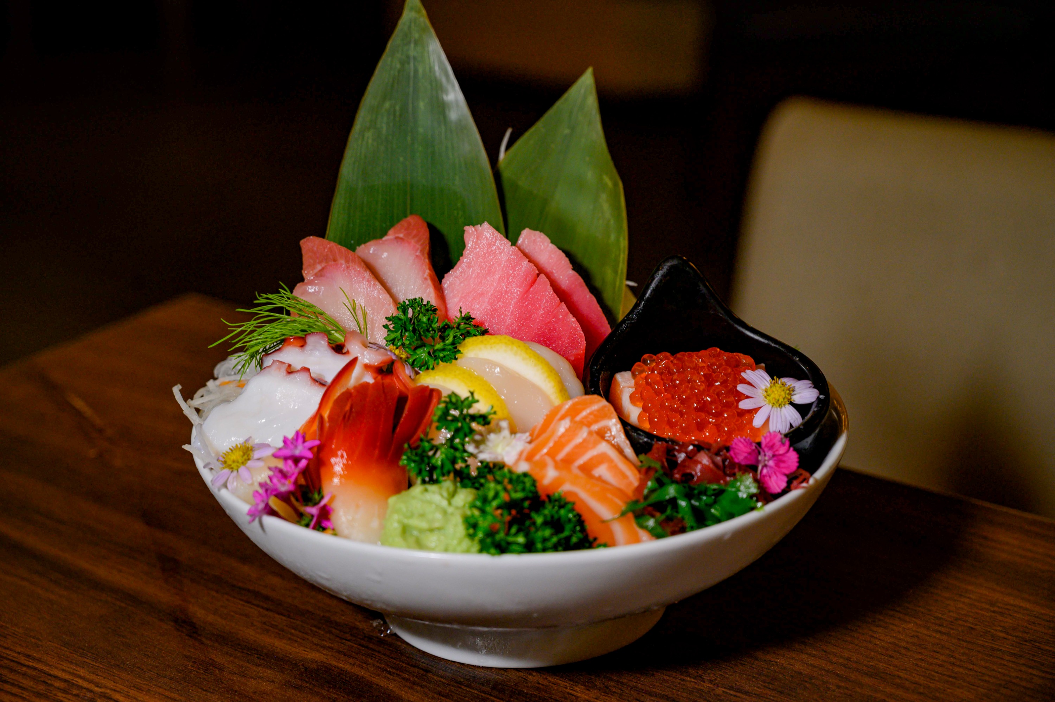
**Say which is nearer to the lens: the dill sprig at (280, 326) or the white ceramic bowl at (528, 586).**
The white ceramic bowl is nearer the lens.

**What depth does the camera see the tuna sashimi slice at (511, 295) at, in mm?**
It's 451 mm away.

**Quick one: depth of the black ceramic dish at (699, 329), in mm?**
Looks like 447 mm.

